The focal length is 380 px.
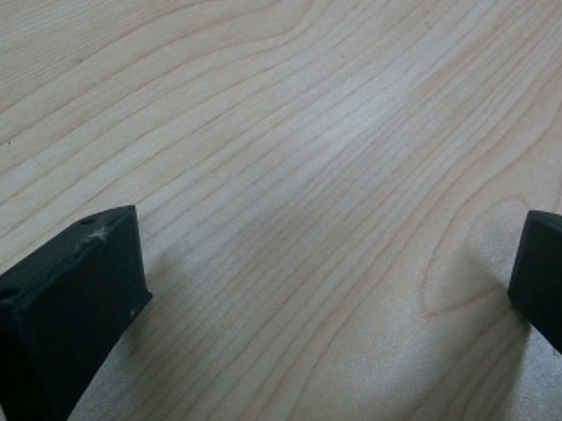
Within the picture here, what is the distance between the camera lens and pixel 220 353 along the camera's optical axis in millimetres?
88

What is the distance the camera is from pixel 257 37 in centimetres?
13.2

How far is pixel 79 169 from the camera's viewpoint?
111mm

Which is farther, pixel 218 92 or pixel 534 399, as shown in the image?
pixel 218 92

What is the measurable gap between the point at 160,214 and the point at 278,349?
0.155 ft

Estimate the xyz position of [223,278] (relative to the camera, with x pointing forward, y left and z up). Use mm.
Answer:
(96, 14, -17)

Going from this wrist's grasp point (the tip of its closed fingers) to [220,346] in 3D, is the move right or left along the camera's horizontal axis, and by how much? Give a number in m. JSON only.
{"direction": "left", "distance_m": 0.027}

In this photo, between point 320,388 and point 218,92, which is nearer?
point 320,388

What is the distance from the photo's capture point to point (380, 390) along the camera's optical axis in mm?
84

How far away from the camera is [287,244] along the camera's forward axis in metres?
0.099

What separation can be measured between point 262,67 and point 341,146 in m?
0.040

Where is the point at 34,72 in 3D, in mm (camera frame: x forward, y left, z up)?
(127, 82, 46)

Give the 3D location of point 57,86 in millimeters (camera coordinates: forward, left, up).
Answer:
(124, 73, 40)

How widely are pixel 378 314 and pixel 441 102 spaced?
0.232ft

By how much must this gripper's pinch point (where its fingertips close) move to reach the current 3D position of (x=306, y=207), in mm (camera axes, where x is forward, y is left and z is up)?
(-8, 6, 7)

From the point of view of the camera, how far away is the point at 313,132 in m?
0.114

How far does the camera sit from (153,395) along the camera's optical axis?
85 mm

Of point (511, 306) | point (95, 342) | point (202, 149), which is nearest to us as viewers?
point (95, 342)

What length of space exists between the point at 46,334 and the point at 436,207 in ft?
0.302

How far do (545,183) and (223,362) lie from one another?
0.100 metres

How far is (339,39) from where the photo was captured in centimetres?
13.1

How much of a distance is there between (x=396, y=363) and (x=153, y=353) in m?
0.056

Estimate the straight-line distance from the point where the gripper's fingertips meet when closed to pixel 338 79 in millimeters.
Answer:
51

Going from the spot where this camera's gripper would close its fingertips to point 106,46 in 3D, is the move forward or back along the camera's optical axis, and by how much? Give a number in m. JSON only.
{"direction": "forward", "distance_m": 0.019}

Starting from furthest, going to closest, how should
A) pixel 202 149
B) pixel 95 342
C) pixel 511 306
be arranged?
pixel 202 149, pixel 511 306, pixel 95 342

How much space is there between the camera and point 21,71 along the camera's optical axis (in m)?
0.127

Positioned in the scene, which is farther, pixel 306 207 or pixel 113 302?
pixel 306 207
